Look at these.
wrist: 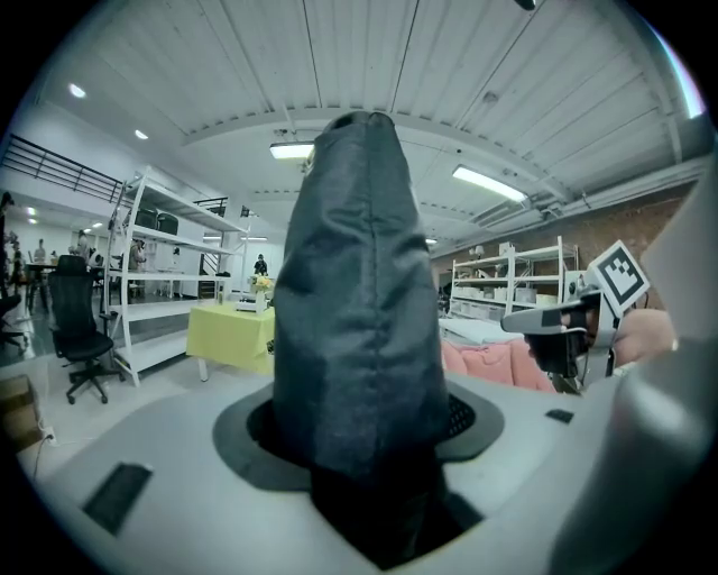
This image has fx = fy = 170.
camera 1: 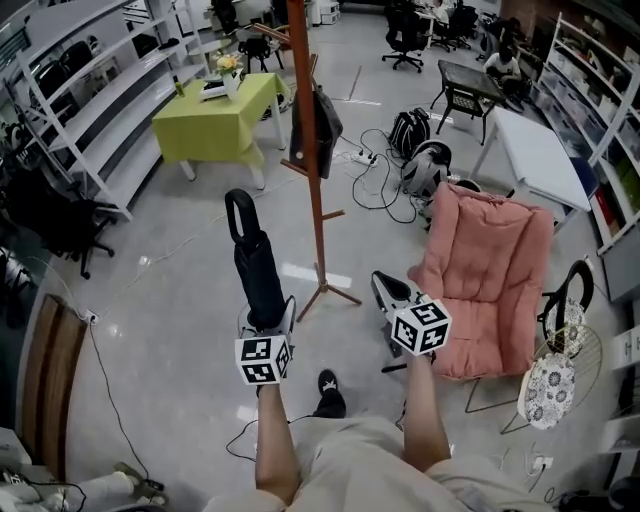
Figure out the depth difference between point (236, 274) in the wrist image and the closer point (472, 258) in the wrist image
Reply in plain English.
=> Something like 1.08 m.
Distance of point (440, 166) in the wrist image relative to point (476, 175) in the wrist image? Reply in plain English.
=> Just about 0.64 m.
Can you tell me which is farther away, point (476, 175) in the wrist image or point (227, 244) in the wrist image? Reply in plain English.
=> Point (227, 244) in the wrist image is further away.
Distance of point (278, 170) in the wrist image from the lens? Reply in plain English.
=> Somewhere near 2.30 m.
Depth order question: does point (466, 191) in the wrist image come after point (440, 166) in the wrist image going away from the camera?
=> Yes
